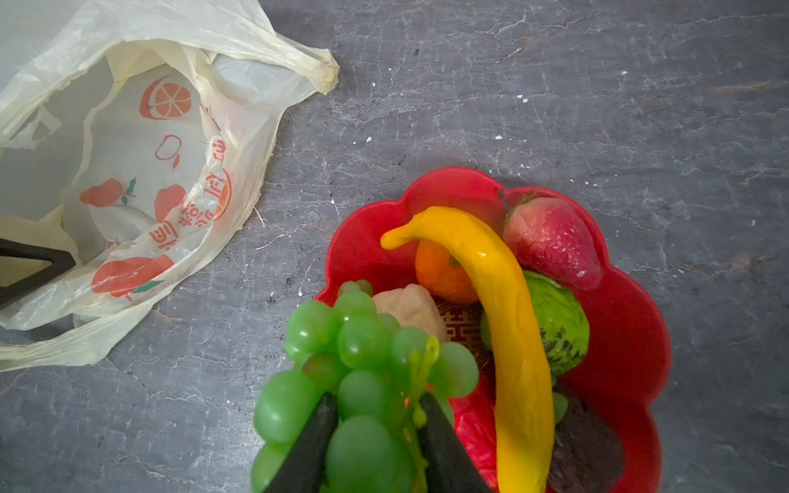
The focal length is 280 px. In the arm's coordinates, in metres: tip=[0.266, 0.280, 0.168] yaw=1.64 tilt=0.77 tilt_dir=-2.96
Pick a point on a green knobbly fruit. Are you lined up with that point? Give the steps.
Green knobbly fruit: pixel (563, 325)
Spot straight below the gripper: (395, 362)
Error right in the picture ≈ 0.113 m
Error up in the picture ≈ 0.027 m
Picture right, in the arm's axes = (cos(yaw), sin(yaw)) = (cos(1.64), sin(1.64)) = (-0.069, 0.998)
Picture up, in the arm's axes = (-sin(yaw), cos(yaw)) = (-0.998, -0.069)
Move = error right * picture right + error up * picture up = 0.113 * (-0.069, 0.998) + 0.027 * (-0.998, -0.069) = (-0.035, 0.111) m
Goal = tip + move = (0.266, 0.280) + (-0.035, 0.111) = (0.231, 0.391) m
Length of the move = sqrt((-0.035)^2 + 0.111^2) = 0.116 m
Lined up (within 0.02 m)? 0.116 >= 0.02, so no
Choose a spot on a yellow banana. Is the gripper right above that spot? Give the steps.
Yellow banana: pixel (504, 299)
Spot straight below the gripper: (395, 362)
Error right in the picture ≈ 0.066 m
Error up in the picture ≈ 0.040 m
Picture right, in the arm's axes = (cos(yaw), sin(yaw)) = (cos(1.64), sin(1.64)) = (-0.069, 0.998)
Picture up, in the arm's axes = (-sin(yaw), cos(yaw)) = (-0.998, -0.069)
Move = error right * picture right + error up * picture up = 0.066 * (-0.069, 0.998) + 0.040 * (-0.998, -0.069) = (-0.044, 0.063) m
Goal = tip + move = (0.266, 0.280) + (-0.044, 0.063) = (0.222, 0.343) m
Length of the move = sqrt((-0.044)^2 + 0.063^2) = 0.077 m
Lined up (within 0.02 m)? 0.077 >= 0.02, so no
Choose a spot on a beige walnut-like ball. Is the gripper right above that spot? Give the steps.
Beige walnut-like ball: pixel (408, 307)
Spot straight below the gripper: (395, 362)
Error right in the picture ≈ 0.013 m
Error up in the picture ≈ 0.039 m
Picture right, in the arm's axes = (cos(yaw), sin(yaw)) = (cos(1.64), sin(1.64)) = (-0.069, 0.998)
Picture up, in the arm's axes = (-sin(yaw), cos(yaw)) = (-0.998, -0.069)
Move = error right * picture right + error up * picture up = 0.013 * (-0.069, 0.998) + 0.039 * (-0.998, -0.069) = (-0.040, 0.010) m
Goal = tip + move = (0.266, 0.280) + (-0.040, 0.010) = (0.226, 0.290) m
Length of the move = sqrt((-0.040)^2 + 0.010^2) = 0.041 m
Lined up (within 0.02 m)? 0.041 >= 0.02, so no
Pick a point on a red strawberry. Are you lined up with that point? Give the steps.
Red strawberry: pixel (551, 238)
Spot straight below the gripper: (395, 362)
Error right in the picture ≈ 0.112 m
Error up in the picture ≈ 0.080 m
Picture right, in the arm's axes = (cos(yaw), sin(yaw)) = (cos(1.64), sin(1.64)) = (-0.069, 0.998)
Picture up, in the arm's axes = (-sin(yaw), cos(yaw)) = (-0.998, -0.069)
Move = error right * picture right + error up * picture up = 0.112 * (-0.069, 0.998) + 0.080 * (-0.998, -0.069) = (-0.088, 0.106) m
Goal = tip + move = (0.266, 0.280) + (-0.088, 0.106) = (0.178, 0.386) m
Length of the move = sqrt((-0.088)^2 + 0.106^2) = 0.138 m
Lined up (within 0.02 m)? 0.138 >= 0.02, so no
